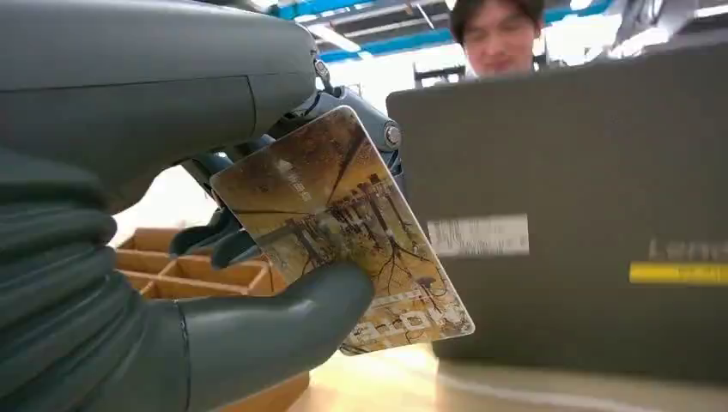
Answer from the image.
[request] How far does the camera sit from the point at <202, 267>? I need it in inches. Format: JSON
[reply] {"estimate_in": 14}
